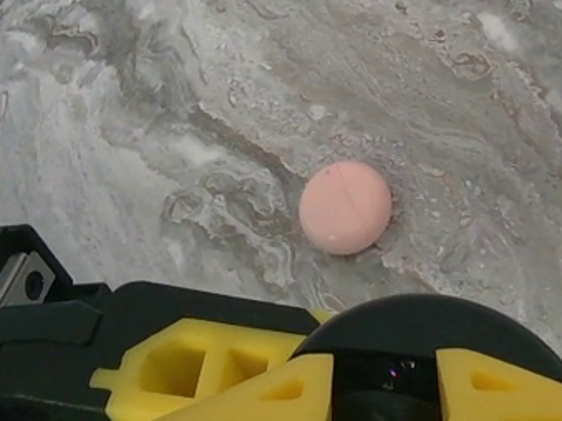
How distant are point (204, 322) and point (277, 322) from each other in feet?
0.04

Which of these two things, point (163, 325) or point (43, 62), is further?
point (43, 62)

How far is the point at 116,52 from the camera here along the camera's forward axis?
0.48m

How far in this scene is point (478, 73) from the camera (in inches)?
13.45

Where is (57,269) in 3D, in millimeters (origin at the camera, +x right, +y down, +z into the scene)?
(-48, 12, 153)

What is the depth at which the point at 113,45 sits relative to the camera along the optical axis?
1.585 ft

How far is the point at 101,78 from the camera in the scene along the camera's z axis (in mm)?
476

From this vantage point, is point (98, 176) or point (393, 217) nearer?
point (393, 217)

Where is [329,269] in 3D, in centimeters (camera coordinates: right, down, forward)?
(2.6, 3.0, 34.5)

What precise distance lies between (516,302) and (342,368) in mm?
219

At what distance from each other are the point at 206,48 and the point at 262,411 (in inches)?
15.32

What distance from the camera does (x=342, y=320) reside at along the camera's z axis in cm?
10.6

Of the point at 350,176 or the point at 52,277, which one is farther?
the point at 350,176

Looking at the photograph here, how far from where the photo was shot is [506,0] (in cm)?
34.8

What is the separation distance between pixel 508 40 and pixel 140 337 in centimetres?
28.9

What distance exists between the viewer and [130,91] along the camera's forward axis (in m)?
0.46

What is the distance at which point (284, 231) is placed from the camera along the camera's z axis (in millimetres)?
365
